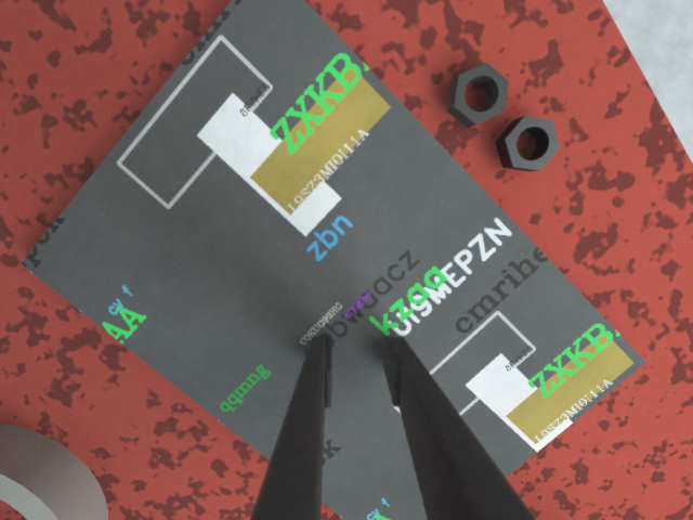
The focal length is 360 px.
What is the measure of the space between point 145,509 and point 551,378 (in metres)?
0.21

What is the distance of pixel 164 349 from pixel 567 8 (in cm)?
21.6

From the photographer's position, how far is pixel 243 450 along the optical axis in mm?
181

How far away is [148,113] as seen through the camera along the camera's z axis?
0.14 meters

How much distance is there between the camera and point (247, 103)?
5.48 inches

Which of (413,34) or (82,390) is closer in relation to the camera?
(413,34)

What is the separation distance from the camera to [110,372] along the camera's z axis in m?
0.17

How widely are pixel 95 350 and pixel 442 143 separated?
0.18 meters

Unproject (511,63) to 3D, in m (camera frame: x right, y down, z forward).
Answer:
(0.066, -0.079, 0.146)

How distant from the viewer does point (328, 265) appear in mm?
153

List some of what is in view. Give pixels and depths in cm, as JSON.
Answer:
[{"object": "nut", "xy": [541, 140], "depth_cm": 14.7}, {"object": "book", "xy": [322, 242], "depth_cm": 15.1}]

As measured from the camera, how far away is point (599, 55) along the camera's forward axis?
14.5 centimetres

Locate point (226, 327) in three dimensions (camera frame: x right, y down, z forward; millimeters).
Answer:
(-52, 29, 158)

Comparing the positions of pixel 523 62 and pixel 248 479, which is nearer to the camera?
pixel 523 62

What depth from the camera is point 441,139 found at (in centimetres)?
15.1

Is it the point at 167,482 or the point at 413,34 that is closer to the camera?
the point at 413,34

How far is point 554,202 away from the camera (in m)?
0.16

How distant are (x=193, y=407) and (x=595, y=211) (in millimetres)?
205
